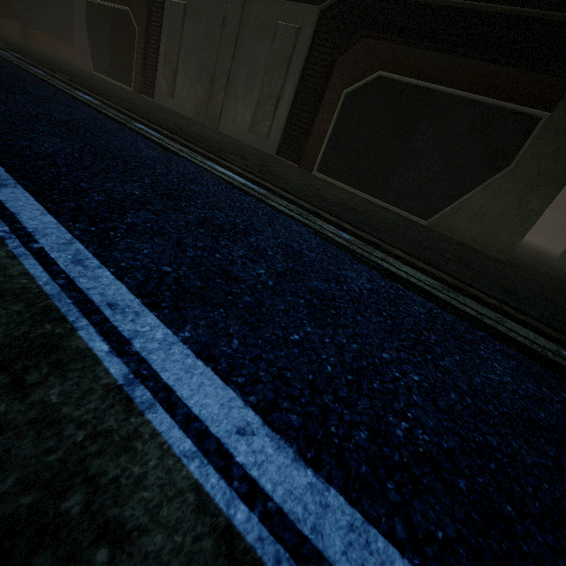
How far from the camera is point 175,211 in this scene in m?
2.63

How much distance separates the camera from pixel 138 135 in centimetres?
515

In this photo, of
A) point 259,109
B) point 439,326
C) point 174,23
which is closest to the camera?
point 439,326

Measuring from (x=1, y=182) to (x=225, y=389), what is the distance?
2.23 metres

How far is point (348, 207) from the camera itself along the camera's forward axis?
617 centimetres

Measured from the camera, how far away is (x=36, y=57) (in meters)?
11.9

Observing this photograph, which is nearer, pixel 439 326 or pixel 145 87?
pixel 439 326

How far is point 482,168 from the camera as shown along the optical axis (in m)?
7.32

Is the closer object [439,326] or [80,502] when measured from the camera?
[80,502]

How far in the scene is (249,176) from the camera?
539 centimetres

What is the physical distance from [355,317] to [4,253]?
81.7 inches

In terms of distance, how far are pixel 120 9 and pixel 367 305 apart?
19.5 metres

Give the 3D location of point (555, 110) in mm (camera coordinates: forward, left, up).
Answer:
(6352, -6123, 3880)

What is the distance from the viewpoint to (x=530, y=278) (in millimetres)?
6473

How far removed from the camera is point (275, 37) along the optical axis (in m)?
9.56

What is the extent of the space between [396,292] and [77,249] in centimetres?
263

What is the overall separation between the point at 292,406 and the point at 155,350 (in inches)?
24.9

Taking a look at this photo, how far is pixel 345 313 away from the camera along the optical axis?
2082 millimetres

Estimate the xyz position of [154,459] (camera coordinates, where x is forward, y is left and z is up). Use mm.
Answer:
(864, 393, -539)

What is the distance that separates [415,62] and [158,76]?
37.5 ft

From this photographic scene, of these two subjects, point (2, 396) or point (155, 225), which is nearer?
point (2, 396)

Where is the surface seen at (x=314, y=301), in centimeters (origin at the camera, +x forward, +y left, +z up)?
(208, -23, -13)

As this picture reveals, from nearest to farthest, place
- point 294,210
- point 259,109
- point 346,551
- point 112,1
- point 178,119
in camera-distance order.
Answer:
point 346,551, point 294,210, point 178,119, point 259,109, point 112,1
